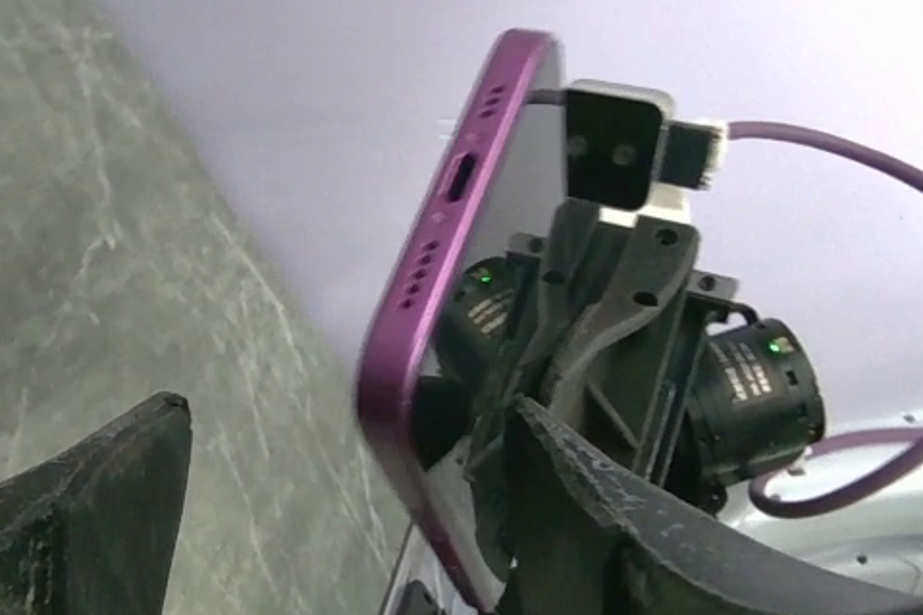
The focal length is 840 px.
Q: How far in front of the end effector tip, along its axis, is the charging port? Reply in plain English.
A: Looks like 0.5 inches.
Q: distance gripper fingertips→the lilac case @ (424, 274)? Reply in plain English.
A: 1.8 inches away.
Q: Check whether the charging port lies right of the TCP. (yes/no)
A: yes
